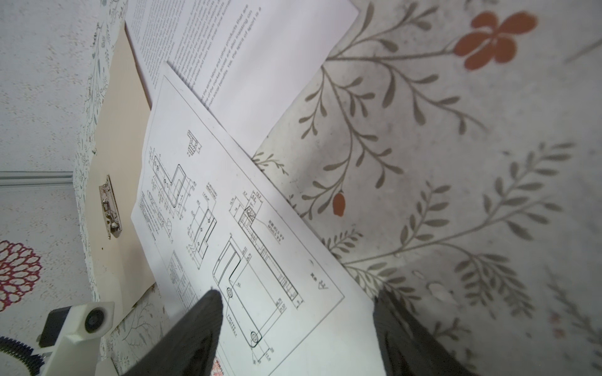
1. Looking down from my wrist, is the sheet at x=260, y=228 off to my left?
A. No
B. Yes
B.
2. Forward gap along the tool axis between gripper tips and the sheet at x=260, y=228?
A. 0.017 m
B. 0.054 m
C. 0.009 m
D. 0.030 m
B.
